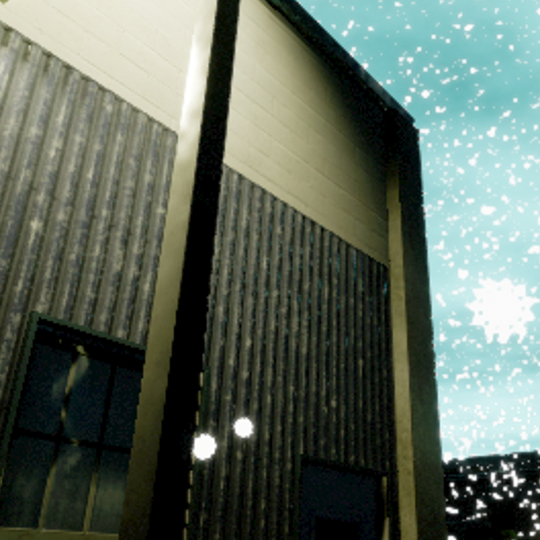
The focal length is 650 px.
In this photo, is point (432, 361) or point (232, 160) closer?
point (232, 160)

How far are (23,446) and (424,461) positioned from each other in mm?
4586

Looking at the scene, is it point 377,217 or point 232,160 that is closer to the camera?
point 232,160

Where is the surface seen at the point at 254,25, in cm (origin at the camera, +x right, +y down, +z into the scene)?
(-16, -278, 719)

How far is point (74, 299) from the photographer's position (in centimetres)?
468

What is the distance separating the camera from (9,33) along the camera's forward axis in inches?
186

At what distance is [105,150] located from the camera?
17.0 feet

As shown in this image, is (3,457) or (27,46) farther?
(27,46)

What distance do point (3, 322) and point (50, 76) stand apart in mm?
1876

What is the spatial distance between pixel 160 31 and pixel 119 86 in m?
0.90

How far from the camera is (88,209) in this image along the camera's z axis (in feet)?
16.2

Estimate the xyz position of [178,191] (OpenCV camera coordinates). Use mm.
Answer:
(-430, -398, 3208)

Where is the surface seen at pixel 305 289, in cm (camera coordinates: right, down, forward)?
(39, 17, 678)

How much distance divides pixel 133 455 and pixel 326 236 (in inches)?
190

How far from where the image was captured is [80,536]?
4527 millimetres

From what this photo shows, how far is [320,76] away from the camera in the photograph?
8060mm

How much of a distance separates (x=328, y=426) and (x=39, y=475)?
9.67ft

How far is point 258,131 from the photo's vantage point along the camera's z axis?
678cm

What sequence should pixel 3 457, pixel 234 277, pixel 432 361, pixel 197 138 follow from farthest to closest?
1. pixel 432 361
2. pixel 234 277
3. pixel 3 457
4. pixel 197 138

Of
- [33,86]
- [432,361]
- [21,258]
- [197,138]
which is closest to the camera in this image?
[197,138]

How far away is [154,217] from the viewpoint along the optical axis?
540 centimetres

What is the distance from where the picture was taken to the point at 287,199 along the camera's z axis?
6897 millimetres

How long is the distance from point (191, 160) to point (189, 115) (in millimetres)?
311
